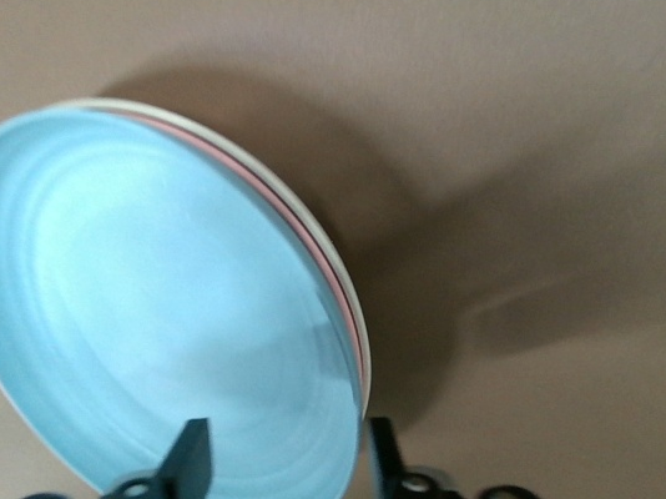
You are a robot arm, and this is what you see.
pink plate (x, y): 329,273
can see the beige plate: Y
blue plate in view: Y
